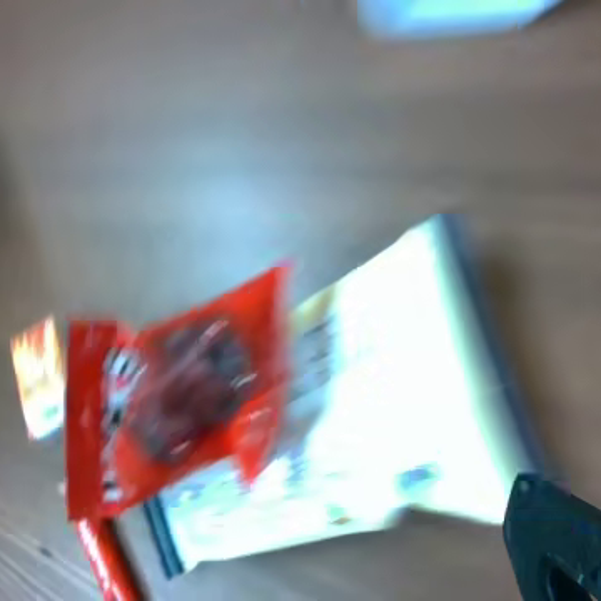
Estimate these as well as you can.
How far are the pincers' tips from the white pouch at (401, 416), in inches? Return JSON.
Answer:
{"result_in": 6.0}
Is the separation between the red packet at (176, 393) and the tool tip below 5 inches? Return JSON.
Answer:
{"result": false}
